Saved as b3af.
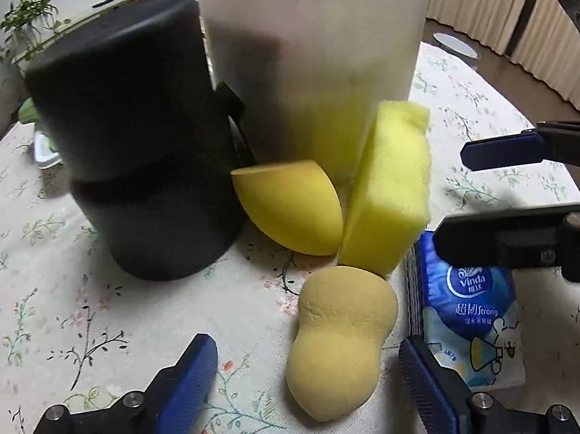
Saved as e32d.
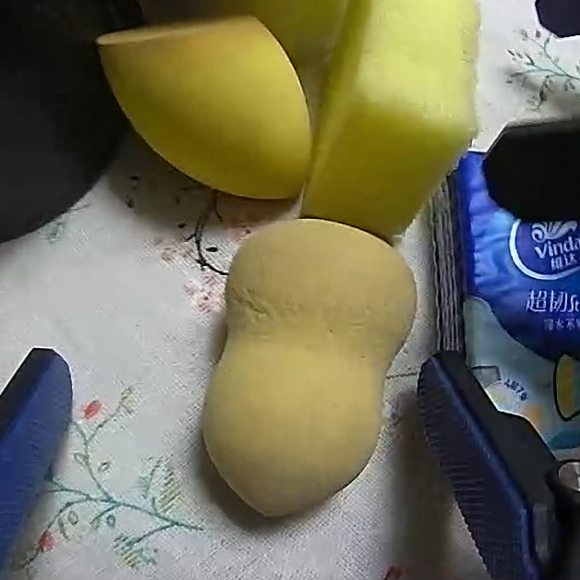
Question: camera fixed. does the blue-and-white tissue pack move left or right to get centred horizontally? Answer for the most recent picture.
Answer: left

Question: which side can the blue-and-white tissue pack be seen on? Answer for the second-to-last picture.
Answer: right

